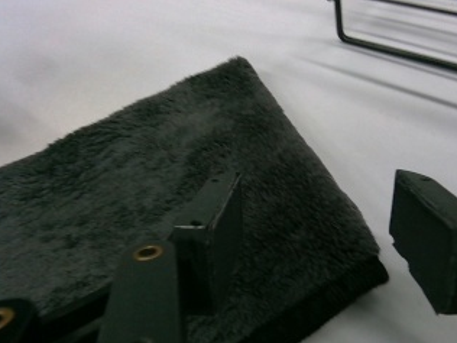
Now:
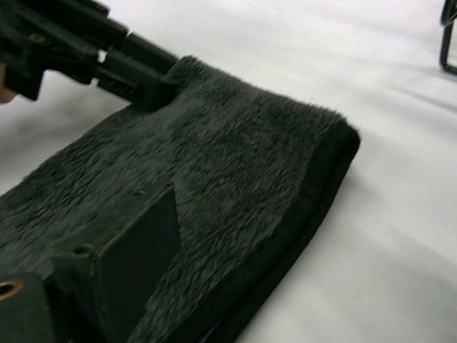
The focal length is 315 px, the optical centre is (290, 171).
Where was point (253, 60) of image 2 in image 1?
[179, 41]
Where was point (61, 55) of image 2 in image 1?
moved
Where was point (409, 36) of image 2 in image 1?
[317, 14]
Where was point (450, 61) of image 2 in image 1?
[347, 33]
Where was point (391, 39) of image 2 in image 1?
[301, 17]
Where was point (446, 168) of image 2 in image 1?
[338, 121]
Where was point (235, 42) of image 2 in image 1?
[162, 26]
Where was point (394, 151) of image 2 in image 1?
[297, 110]
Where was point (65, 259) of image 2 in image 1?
on the gripper
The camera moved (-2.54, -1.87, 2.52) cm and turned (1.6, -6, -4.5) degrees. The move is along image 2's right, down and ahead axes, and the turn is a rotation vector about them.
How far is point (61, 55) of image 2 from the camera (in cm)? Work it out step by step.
Match in image 1: it moved, so can't triangulate
Depth by eye: about 15.9 cm
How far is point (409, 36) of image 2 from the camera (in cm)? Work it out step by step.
Match in image 1: (317, 14)
Lens distortion: small
Without the rotation = (317, 14) rotated by (-1.6, 6, 4.5) degrees = (362, 26)
Disparity in x = 362 - 409 = -47 px
Pixels from centre = 362 - 290 = 72 px
Depth = (focal length * move right - pixels from centre * move ahead) / disparity = (315 * (-2.54) - 72 * 2.52) / (-47) = (-800.1 - 181.44) / (-47) = -981.54 / (-47) = 20.9 cm
